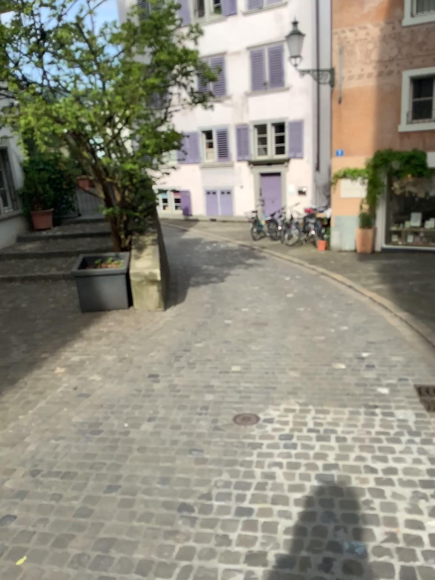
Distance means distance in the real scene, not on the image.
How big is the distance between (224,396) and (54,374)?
5.39 ft

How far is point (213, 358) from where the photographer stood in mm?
4480

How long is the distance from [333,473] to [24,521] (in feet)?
5.17

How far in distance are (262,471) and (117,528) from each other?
2.69 ft

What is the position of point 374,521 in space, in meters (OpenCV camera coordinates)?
(0.72, 1.08, 2.16)

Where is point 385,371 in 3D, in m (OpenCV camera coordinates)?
(1.39, 0.73, 3.92)

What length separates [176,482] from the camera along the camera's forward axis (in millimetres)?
2541

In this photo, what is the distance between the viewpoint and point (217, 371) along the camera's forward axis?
162 inches

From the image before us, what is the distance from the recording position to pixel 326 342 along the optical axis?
477cm

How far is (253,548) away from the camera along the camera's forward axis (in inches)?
80.6

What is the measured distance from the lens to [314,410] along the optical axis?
130 inches

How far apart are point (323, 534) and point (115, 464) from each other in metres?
1.24

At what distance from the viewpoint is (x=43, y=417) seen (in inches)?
135

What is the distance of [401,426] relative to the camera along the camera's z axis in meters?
3.00

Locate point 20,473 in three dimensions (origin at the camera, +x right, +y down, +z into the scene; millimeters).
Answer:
(-1123, 1087, 2715)

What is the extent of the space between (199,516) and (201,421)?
3.13 feet

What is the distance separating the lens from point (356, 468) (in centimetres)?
257
